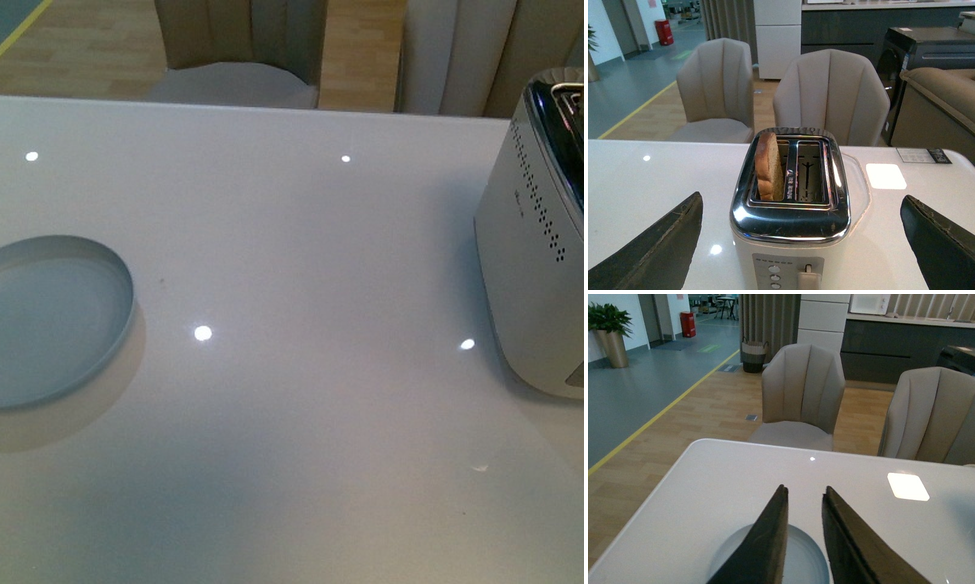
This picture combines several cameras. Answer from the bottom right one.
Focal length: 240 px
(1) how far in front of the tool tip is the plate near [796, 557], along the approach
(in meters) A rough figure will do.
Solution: ~0.19 m
